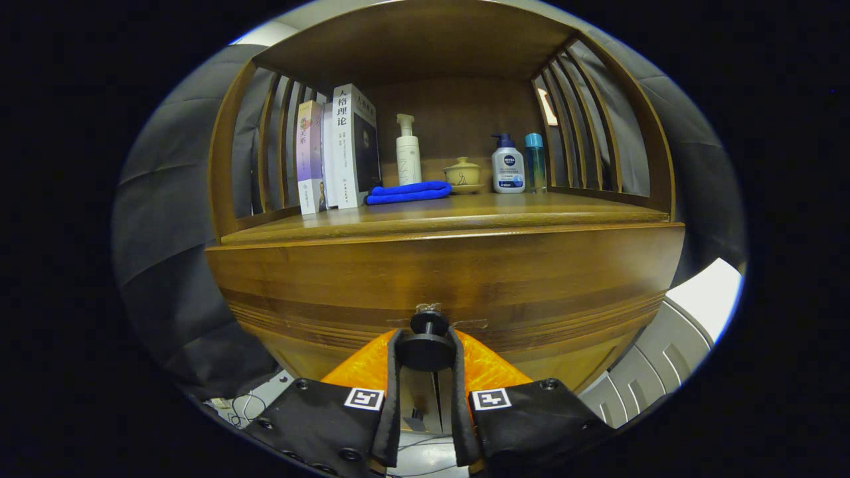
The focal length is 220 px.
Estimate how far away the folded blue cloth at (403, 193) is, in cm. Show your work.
True span ≈ 13.4 cm
Edges: (367, 197), (451, 188)
Apparent span = √((451 − 367)² + (197 − 188)²) = 84 px
Depth = focal length × true span ÷ apparent span = 220 × 13.4 ÷ 84 = 35.1 cm
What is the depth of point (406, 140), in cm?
35.7
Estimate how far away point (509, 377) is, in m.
0.08
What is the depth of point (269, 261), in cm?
16.4
